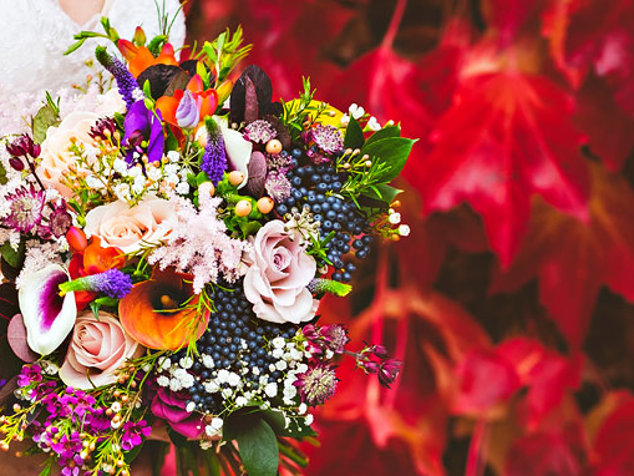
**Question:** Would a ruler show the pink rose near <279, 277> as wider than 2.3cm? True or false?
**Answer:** True.

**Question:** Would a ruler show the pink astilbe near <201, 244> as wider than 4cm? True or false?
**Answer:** True.

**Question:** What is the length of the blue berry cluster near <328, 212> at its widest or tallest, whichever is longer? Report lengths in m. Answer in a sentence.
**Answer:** The length of the blue berry cluster near <328, 212> is about 0.082m.

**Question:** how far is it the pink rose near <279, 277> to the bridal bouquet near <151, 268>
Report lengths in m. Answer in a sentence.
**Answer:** Measured in 3D, the distance from the pink rose near <279, 277> to the bridal bouquet near <151, 268> is 0.073m.

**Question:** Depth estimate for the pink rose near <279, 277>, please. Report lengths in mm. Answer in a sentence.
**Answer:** Seen from the camera, the pink rose near <279, 277> lies at a depth of 715mm.

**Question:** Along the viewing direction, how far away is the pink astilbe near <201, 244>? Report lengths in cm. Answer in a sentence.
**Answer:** The pink astilbe near <201, 244> has a depth from the camera of 69.3cm.

